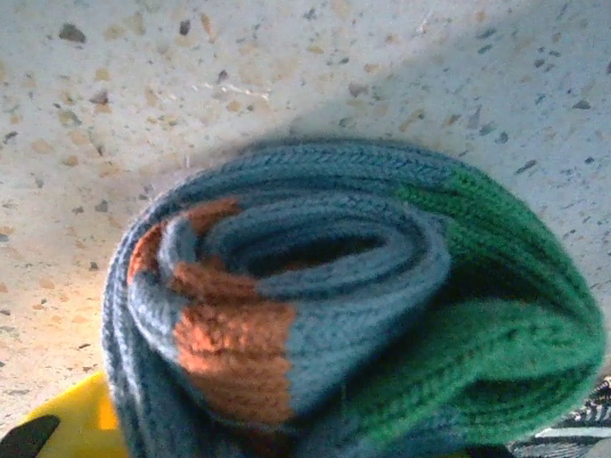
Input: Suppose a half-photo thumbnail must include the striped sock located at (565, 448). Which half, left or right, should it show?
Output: right
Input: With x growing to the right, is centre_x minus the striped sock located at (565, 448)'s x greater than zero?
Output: no
